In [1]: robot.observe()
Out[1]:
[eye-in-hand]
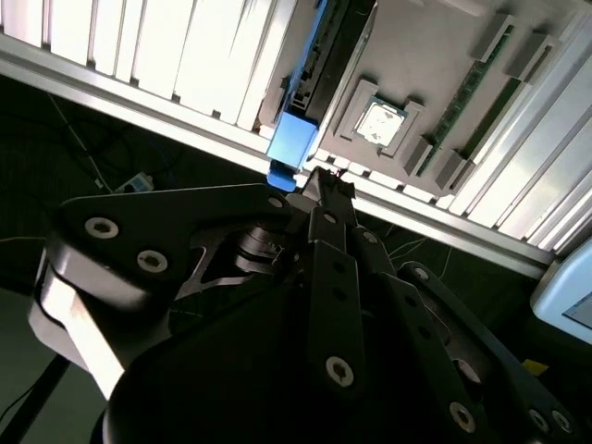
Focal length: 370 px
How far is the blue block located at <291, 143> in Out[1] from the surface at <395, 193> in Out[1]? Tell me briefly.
Estimated: 8.4 in.

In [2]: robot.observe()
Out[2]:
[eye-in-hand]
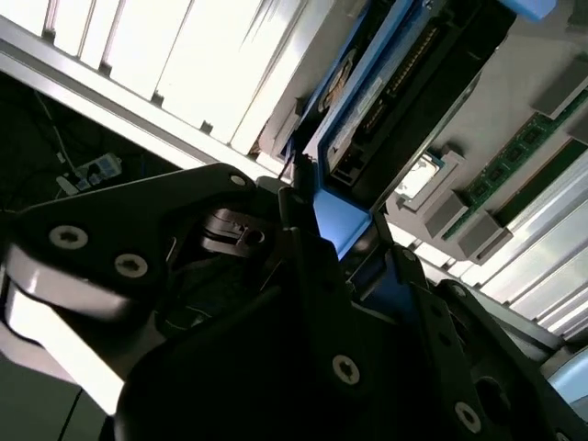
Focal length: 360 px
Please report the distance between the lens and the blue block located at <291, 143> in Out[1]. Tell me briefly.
Estimated at 7.7 in.

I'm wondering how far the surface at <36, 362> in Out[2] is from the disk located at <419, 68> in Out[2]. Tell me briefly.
5.0 in

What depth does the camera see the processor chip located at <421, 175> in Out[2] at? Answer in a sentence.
The camera is 10.3 in from the processor chip located at <421, 175> in Out[2].

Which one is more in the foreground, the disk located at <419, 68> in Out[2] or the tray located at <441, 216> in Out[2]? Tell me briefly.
The disk, I think.

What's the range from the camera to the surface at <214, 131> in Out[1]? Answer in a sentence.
I'd say 14.0 in.

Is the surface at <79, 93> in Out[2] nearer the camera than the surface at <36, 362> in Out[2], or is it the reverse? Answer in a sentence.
It looks like the surface at <36, 362> in Out[2] is nearer.

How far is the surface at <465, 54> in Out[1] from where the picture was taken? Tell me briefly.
Estimated at 11.9 in.

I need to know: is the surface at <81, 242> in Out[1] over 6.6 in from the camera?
no

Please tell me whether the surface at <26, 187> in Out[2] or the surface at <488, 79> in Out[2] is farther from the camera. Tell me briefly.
Looks like the surface at <26, 187> in Out[2].

